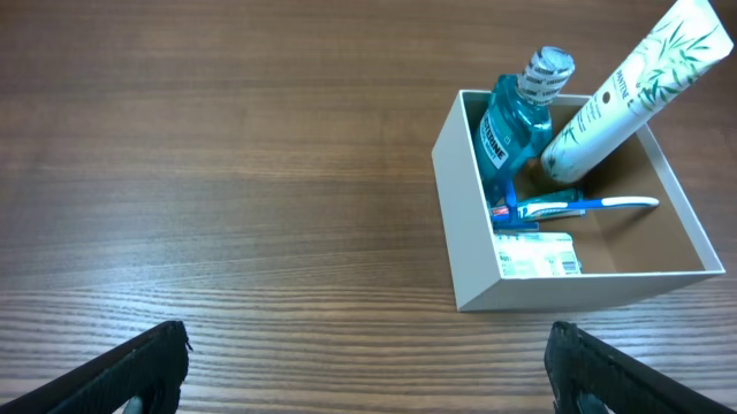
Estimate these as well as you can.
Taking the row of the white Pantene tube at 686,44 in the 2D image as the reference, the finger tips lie below it.
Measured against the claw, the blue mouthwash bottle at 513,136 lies right.
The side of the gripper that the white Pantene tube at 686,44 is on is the right.
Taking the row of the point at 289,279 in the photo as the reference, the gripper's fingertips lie below it.
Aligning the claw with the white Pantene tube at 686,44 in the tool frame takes 23.0 centimetres right and 6.1 centimetres up.
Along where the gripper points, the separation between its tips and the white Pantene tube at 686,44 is 22.2 centimetres.
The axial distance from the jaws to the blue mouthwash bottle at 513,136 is 23.6 centimetres.
